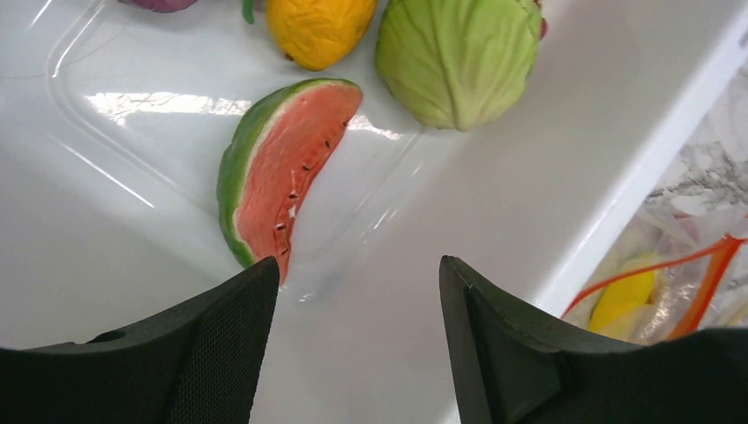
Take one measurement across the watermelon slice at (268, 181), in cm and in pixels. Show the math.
Physical span ≈ 12.1 cm
Edge pixels: (236, 258), (313, 78)
Apparent span = √((313 - 236)² + (258 - 78)²) = 196 px
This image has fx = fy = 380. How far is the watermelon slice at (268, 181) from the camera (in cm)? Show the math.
Distance = focal length · physical span / apparent span = 380 · 12.1 / 196 = 23.5 cm
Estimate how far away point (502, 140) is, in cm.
25.1
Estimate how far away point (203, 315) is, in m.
0.09
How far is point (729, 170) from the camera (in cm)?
44.0
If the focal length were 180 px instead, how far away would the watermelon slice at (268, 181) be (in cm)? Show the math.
Distance = focal length · physical span / apparent span = 180 · 12.1 / 196 = 11.1 cm
